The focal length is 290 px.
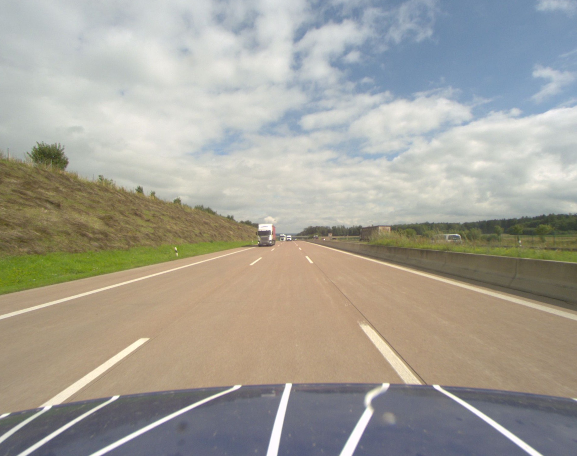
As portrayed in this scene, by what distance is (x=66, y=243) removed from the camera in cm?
1947

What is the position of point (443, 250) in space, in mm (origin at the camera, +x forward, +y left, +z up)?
(11566, -6281, -931)

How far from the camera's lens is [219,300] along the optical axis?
7.81 m

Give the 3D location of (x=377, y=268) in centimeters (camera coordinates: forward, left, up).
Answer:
(1368, -426, -197)

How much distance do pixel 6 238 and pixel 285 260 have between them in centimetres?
1615

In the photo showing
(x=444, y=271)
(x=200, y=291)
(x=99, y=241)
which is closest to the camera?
(x=200, y=291)

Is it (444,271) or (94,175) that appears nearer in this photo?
(444,271)

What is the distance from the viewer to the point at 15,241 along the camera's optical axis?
16.3 metres

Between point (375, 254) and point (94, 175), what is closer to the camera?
point (375, 254)

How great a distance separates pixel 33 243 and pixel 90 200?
15595 mm

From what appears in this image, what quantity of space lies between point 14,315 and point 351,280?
9.55 m

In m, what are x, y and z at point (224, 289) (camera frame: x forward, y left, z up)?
(9.39, 2.10, -2.04)

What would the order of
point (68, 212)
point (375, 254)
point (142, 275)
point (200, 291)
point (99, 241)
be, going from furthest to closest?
point (68, 212) → point (99, 241) → point (375, 254) → point (142, 275) → point (200, 291)

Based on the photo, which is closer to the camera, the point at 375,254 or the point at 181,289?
the point at 181,289

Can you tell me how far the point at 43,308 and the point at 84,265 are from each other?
11.3 m

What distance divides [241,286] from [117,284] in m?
5.29

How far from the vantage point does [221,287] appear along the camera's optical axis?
9.61m

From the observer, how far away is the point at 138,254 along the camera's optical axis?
24.5m

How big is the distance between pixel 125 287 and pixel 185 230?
123 ft

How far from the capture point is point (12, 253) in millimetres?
15109

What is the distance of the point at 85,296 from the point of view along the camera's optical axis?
8.96 m

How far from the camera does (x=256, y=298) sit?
25.6 ft

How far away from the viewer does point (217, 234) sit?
64.7 meters
